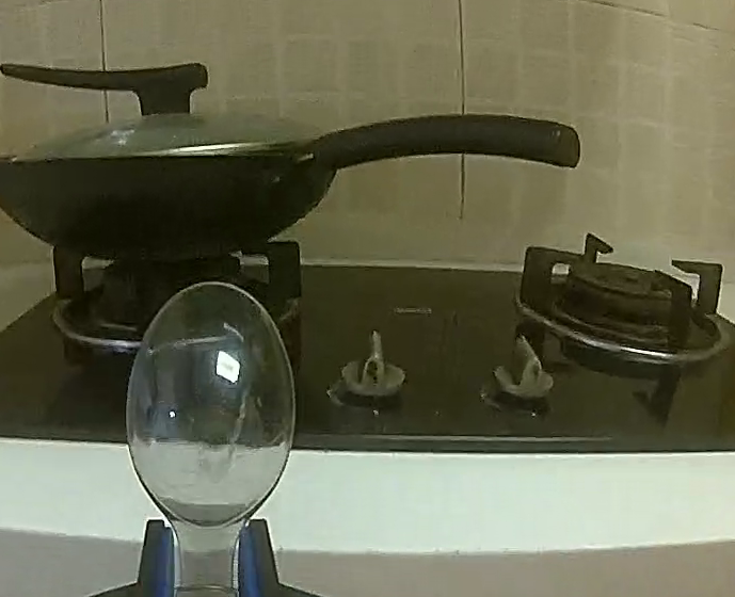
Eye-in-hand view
Pixel 334,306 or the lidded black wok @ 170,175: which one is nearer the camera?
=> the lidded black wok @ 170,175
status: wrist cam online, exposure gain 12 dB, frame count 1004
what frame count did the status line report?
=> 1004 frames
please estimate depth for the white counter @ 426,505
Answer in cm.
=> around 30.8 cm
depth from camera for the black gas hob @ 426,388
Answer in cm.
=> around 43.2 cm
What's the z-distance of pixel 243,230 from the camera? Answer in cm.
=> around 48.4 cm
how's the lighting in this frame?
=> It's fairly dim, with a yellowish-green tint.
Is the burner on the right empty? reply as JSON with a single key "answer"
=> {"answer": "yes"}
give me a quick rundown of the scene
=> A black two-burner gas hob sits in a white counter against a tiled wall, with a lidded dark pan on the left burner and nothing on the right one. In the foreground, a clear, rounded glass-like object sits between dark and blue gripper parts at the bottom of the frame.
